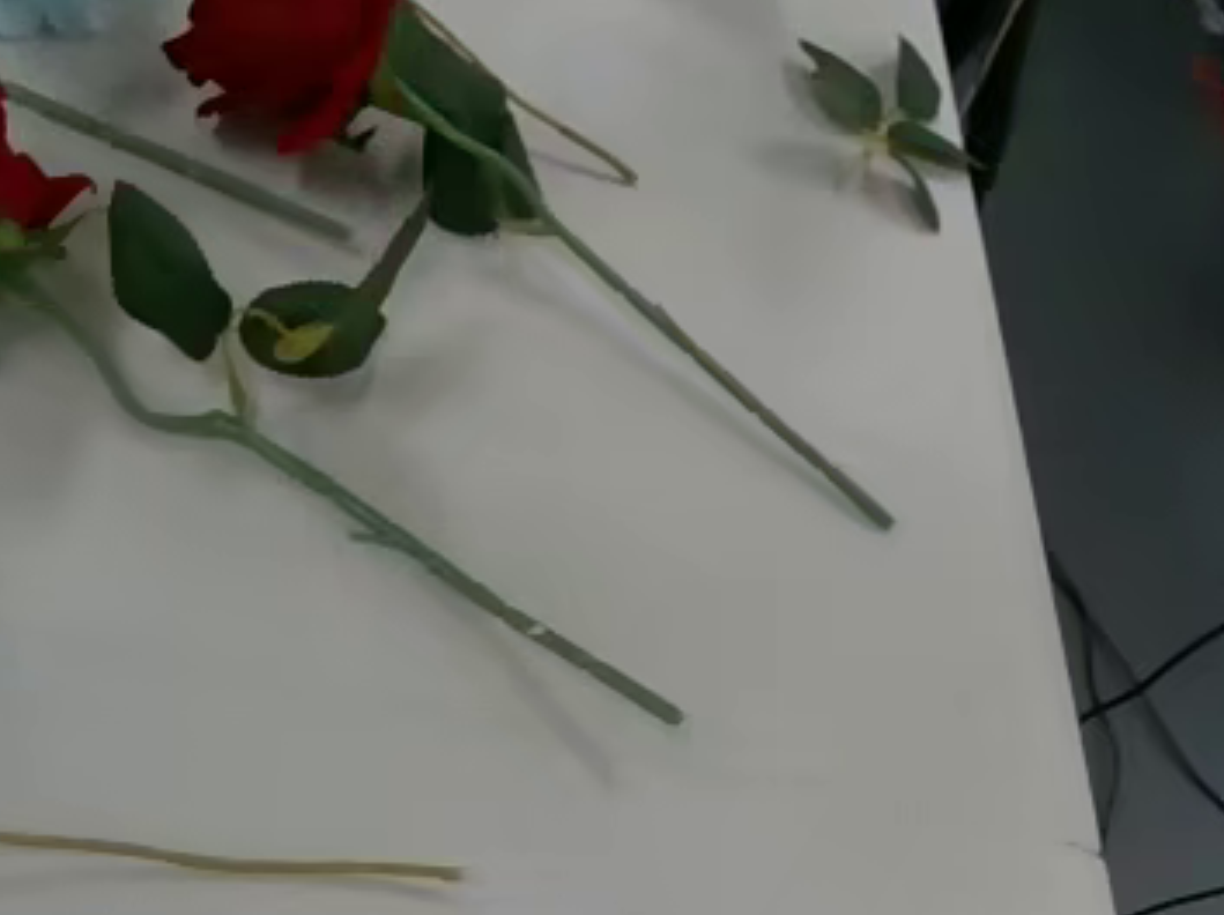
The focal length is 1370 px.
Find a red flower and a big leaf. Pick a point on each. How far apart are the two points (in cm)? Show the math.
Red flower: pixel (299, 29), depth ≈ 44.2 cm
Big leaf: pixel (154, 268), depth ≈ 39.2 cm
Difference across the image ≈ 9.4 cm
Depth difference = 44.2 - 39.2 = 5.0 cm
Total distance = sqrt(difference across the image^2 + depth difference^2) = sqrt(9.4^2 + 5.0^2) = 10.6 cm
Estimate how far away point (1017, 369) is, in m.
1.874
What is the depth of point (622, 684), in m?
0.409
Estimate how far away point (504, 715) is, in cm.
39.3
